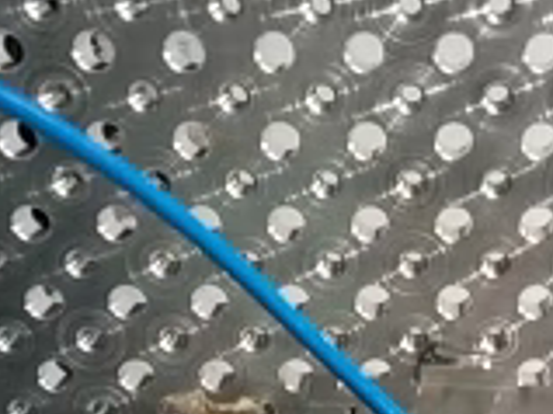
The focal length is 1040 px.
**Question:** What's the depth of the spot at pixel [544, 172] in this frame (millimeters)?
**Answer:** 242

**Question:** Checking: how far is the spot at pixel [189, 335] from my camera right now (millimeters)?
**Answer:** 267

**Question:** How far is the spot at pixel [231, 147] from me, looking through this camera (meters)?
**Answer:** 0.251

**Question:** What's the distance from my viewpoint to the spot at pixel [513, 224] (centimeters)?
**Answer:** 24.7

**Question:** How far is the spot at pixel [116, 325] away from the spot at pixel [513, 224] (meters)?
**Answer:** 0.101

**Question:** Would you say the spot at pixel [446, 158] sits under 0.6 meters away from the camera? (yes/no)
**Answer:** yes

